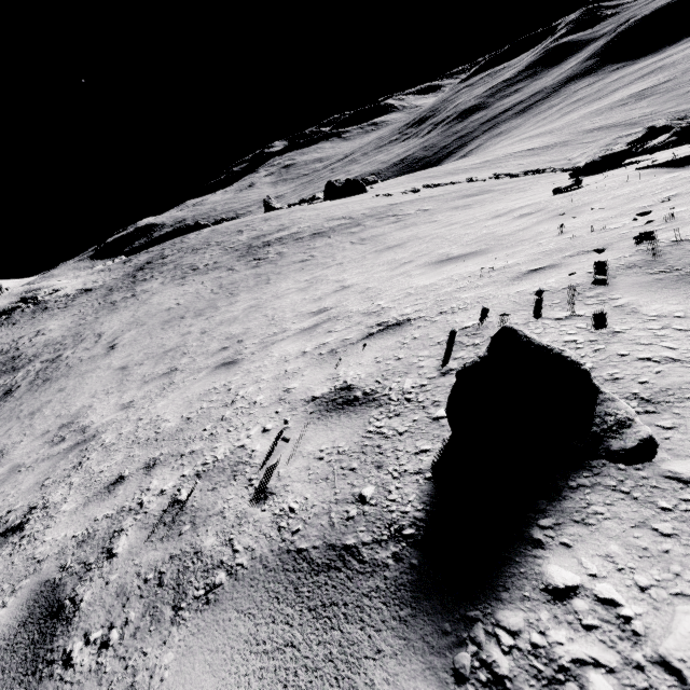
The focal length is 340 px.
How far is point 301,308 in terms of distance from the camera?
7.19 m

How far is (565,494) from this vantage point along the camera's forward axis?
41.4 inches

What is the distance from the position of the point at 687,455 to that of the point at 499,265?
10.1 ft

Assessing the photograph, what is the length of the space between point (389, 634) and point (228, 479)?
4.77 ft

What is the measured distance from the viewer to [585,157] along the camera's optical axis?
30750mm

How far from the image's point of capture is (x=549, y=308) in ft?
6.97

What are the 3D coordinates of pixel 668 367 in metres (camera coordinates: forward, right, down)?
(1.28, 1.20, 0.08)

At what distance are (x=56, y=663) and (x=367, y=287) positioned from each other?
5.83m

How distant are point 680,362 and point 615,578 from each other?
0.91 metres

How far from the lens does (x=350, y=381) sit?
248 cm

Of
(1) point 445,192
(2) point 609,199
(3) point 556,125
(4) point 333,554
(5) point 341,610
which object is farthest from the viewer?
(3) point 556,125

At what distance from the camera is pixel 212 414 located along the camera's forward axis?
3383 millimetres

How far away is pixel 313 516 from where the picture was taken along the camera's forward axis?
4.91 ft

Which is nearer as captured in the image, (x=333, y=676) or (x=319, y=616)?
(x=333, y=676)

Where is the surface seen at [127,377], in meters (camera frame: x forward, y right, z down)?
(8.51, -5.36, 0.81)

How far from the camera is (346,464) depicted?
66.7 inches

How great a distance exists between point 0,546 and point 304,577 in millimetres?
3647

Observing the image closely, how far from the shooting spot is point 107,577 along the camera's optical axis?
1.87m

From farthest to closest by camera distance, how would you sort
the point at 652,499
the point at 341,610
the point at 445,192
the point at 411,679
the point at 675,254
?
the point at 445,192 → the point at 675,254 → the point at 341,610 → the point at 652,499 → the point at 411,679

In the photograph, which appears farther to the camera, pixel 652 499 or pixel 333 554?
pixel 333 554

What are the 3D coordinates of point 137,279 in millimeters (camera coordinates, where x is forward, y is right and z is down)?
(33812, -20340, -6393)

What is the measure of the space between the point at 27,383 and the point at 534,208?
18.6m

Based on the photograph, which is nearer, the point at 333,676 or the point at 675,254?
the point at 333,676
